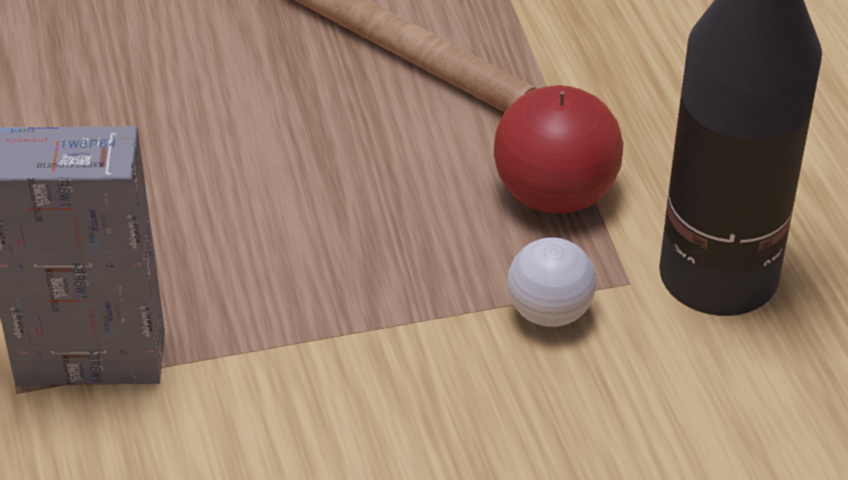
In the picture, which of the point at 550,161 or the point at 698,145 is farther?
the point at 550,161

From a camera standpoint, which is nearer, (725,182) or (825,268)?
(725,182)

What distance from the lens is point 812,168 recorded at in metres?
1.35

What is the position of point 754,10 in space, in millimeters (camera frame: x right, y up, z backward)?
(180, 125, -1105)

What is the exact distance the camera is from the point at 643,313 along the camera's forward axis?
4.127 feet

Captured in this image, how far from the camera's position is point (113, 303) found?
1163mm

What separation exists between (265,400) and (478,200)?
0.21 meters

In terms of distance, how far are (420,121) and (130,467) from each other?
338 mm

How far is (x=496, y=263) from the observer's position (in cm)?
128.6

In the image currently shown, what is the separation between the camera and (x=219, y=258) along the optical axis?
4.226ft

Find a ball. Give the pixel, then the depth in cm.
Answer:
[551,282], 121.1 cm

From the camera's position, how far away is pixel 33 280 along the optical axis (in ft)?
3.77

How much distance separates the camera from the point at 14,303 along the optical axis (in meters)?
1.16

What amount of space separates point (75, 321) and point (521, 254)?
0.883 ft

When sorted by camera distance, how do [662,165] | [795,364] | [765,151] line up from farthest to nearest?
[662,165]
[795,364]
[765,151]

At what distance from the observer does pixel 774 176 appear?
117.4 cm

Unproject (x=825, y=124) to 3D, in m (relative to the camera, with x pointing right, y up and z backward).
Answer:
(0.273, 0.078, -1.377)

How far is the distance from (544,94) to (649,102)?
13.3cm
